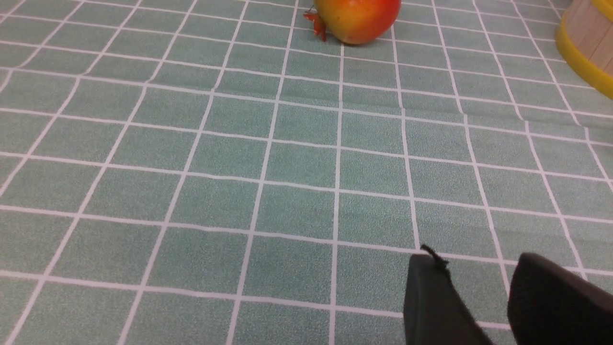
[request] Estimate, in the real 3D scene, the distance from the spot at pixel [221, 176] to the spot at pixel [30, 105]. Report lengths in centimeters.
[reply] Approx. 14.7 cm
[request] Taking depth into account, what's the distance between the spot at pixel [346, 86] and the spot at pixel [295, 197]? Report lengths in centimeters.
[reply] Approx. 13.0 cm
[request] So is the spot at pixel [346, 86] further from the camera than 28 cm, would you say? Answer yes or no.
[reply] Yes
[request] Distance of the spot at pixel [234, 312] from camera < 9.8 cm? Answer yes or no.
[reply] No
